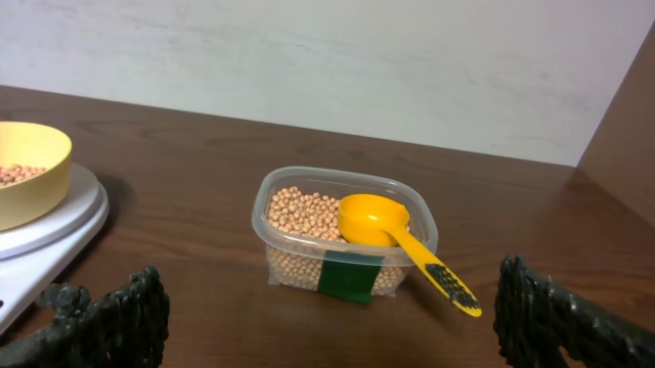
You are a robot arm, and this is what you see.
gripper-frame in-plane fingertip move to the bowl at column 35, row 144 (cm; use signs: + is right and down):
-27.2, 2.5
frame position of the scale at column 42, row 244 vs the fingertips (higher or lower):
higher
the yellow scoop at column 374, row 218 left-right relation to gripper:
right
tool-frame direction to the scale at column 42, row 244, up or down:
down
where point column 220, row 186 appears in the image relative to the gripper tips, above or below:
above
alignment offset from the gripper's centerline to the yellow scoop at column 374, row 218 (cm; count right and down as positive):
4.5, 8.8
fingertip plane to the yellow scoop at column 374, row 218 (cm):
19.6
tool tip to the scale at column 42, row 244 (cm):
28.1
